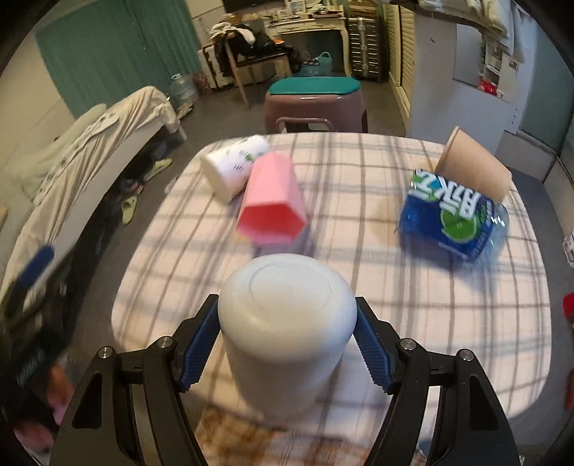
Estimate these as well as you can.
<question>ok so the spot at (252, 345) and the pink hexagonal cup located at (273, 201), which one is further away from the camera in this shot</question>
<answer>the pink hexagonal cup located at (273, 201)</answer>
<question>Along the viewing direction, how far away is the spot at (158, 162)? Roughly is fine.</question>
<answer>approx. 137 centimetres</answer>
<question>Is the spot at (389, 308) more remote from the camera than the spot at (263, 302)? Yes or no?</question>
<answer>yes</answer>
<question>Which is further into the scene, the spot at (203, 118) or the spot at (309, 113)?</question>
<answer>the spot at (203, 118)</answer>
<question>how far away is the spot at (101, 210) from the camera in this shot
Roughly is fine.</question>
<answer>approx. 117 centimetres</answer>
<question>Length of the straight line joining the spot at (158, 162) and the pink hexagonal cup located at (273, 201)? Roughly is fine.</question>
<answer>approx. 161 centimetres</answer>
